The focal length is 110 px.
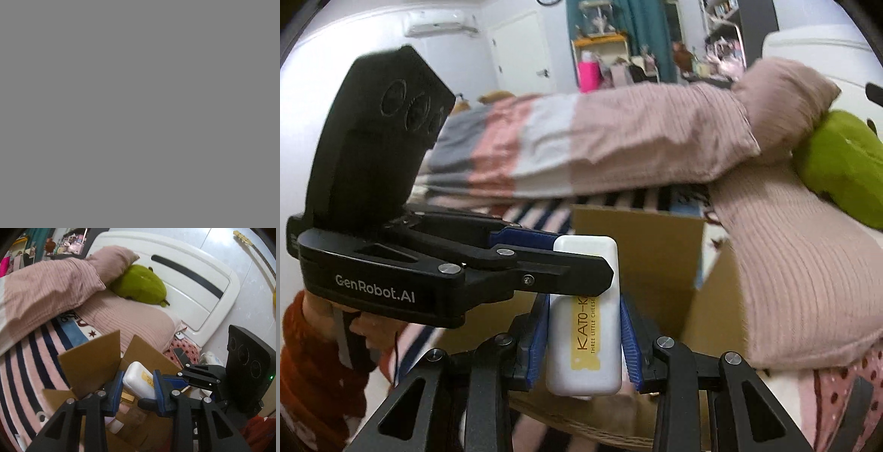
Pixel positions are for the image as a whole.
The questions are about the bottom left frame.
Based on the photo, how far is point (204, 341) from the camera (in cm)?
59.1

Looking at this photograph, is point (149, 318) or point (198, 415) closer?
point (198, 415)

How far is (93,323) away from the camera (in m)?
0.435

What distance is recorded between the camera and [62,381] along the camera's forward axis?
235 millimetres

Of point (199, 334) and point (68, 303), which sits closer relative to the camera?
point (68, 303)

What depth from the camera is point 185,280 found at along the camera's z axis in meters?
0.550

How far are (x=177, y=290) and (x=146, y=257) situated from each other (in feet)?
1.135

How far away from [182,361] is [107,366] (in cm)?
38.0

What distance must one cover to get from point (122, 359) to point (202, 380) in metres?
0.181

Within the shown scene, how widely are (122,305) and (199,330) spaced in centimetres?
48.3

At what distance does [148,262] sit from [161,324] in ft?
1.716

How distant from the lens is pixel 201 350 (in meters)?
0.710

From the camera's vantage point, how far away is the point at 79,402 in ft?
0.222

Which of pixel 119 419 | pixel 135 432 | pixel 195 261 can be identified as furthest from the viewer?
pixel 195 261

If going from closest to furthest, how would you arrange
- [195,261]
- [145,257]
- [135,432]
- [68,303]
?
[135,432] < [68,303] < [195,261] < [145,257]

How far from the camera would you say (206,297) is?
1.697ft

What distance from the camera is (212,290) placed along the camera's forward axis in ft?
1.576

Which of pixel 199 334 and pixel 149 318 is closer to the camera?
pixel 149 318

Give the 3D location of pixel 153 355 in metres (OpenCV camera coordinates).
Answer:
(0.031, 0.030, 0.208)

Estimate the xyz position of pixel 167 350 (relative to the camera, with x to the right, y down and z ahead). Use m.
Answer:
(0.144, 0.053, 0.504)

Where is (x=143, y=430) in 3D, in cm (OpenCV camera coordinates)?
(1.2, 18.8, 16.6)

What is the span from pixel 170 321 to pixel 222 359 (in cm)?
55.9

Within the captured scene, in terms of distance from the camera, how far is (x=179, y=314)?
63.6 cm
